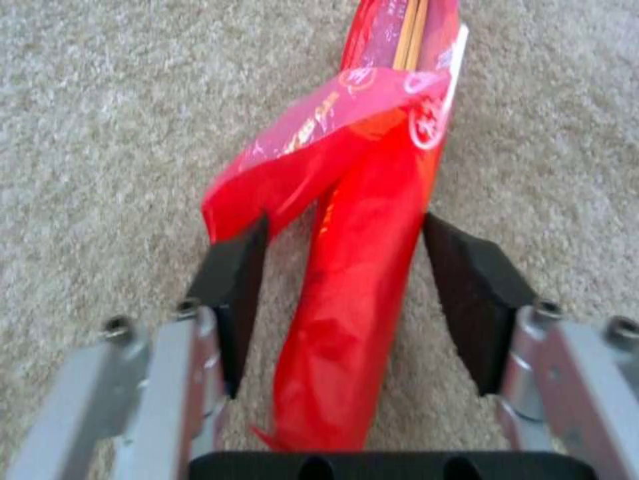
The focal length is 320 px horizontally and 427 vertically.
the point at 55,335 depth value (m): 0.136
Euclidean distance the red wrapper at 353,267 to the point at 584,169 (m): 0.134
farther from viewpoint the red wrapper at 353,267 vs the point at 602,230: point at 602,230
